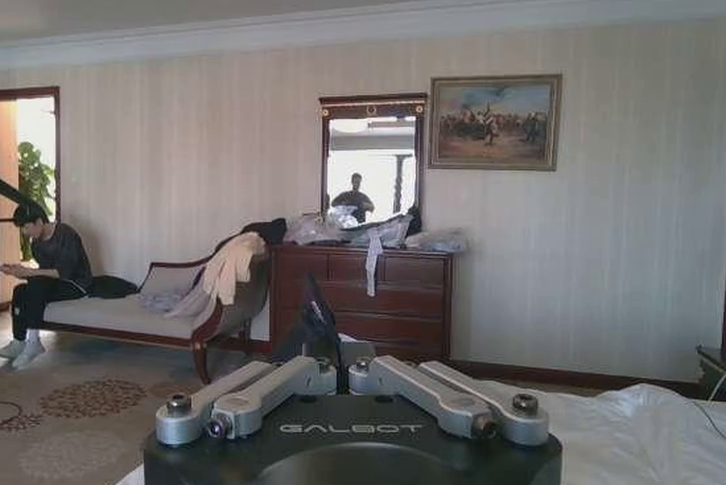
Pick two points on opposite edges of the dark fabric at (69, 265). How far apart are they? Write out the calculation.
True span: about 47.2 cm
Endpoints: (50, 238), (86, 289)
Span in the image = sqrt((86 - 50)^2 + (289 - 238)^2) = 62 px
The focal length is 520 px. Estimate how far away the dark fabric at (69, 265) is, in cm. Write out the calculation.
Distance from the camera = focal length * true span / span in the image = 520 * 47.2 / 62 = 395.9 cm
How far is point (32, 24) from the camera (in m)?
4.064
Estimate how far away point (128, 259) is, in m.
4.364
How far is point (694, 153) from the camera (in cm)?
309.7
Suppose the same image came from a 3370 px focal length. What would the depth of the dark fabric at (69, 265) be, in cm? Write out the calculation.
Distance from the camera = focal length * true span / span in the image = 3370 * 47.2 / 62 = 2565.5 cm
